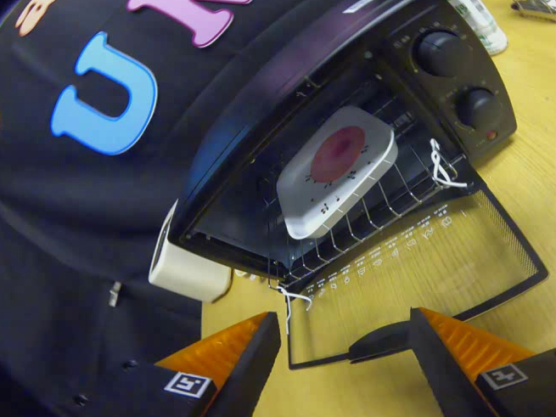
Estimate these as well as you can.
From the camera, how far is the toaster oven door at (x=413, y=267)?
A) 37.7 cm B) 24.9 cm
B) 24.9 cm
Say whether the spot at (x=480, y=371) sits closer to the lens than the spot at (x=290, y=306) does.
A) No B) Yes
B) Yes
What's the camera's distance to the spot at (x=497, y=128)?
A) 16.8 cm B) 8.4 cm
A) 16.8 cm
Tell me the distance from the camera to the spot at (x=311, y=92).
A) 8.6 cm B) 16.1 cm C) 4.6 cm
B) 16.1 cm
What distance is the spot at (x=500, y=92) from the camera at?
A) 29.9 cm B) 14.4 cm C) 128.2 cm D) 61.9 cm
B) 14.4 cm
